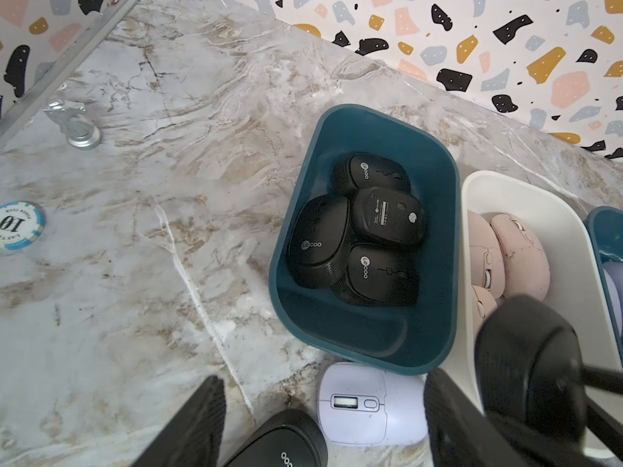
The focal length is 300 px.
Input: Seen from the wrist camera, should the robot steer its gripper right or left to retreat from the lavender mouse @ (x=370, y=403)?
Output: Left.
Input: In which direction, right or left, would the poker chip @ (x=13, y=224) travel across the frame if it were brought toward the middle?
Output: Right.
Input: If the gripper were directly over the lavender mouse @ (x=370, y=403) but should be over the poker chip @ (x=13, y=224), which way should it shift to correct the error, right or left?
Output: Left.
